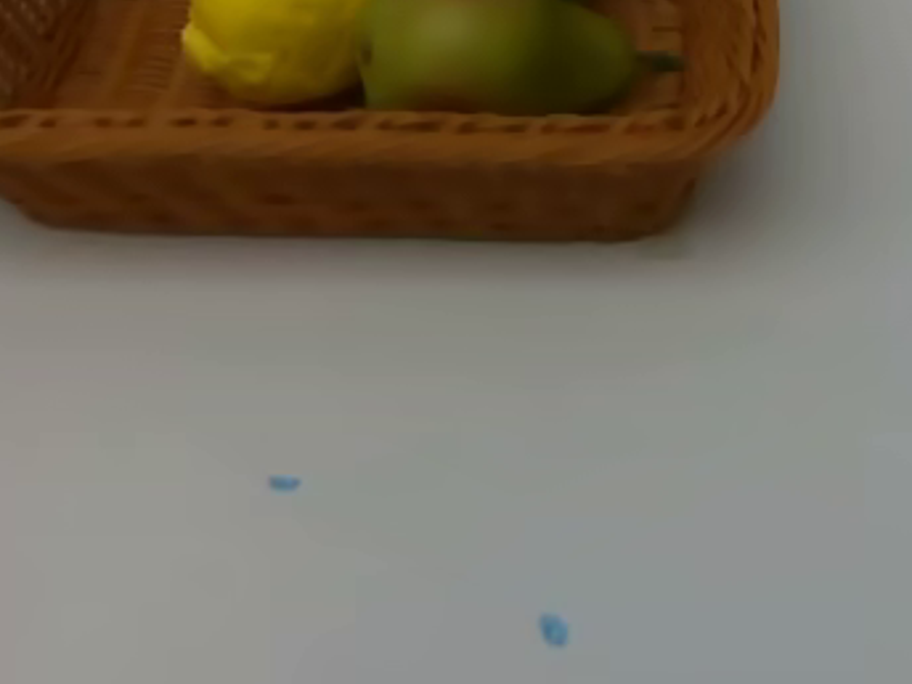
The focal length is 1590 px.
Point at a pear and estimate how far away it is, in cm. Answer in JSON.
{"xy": [462, 33], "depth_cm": 50.8}
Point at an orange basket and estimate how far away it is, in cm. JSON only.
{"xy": [19, 59], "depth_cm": 58.5}
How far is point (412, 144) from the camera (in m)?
0.487
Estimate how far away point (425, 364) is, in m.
0.514
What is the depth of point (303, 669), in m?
0.434
